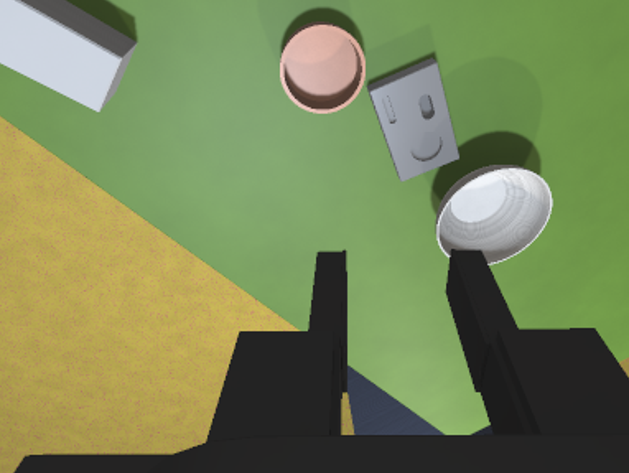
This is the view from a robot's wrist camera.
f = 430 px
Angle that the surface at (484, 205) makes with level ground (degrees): 0
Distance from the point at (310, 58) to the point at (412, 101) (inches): 2.8
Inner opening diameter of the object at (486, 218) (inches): 3.4
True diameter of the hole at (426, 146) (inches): 0.9
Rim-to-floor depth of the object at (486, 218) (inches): 1.2
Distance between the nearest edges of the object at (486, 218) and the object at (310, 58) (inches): 3.8
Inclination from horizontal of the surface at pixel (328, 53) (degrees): 0
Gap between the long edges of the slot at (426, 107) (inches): 0.3
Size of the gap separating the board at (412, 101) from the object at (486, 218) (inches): 0.5
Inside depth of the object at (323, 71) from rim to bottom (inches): 0.5
